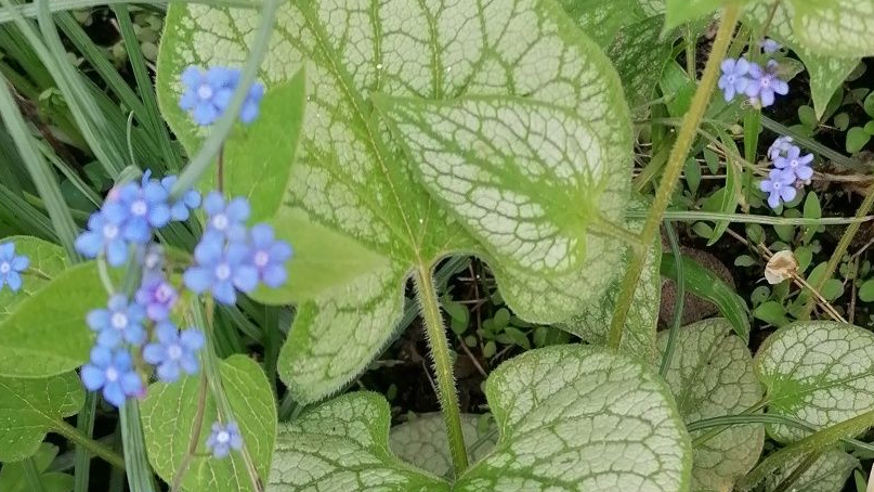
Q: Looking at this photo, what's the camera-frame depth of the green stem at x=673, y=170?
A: The z-distance from the camera to the green stem at x=673, y=170 is 443 millimeters.
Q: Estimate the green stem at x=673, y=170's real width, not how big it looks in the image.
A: To grasp the green stem at x=673, y=170, the gripper must open about 4 millimeters.
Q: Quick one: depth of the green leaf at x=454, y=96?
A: Relative to the camera, the green leaf at x=454, y=96 sits at a depth of 444 millimeters.
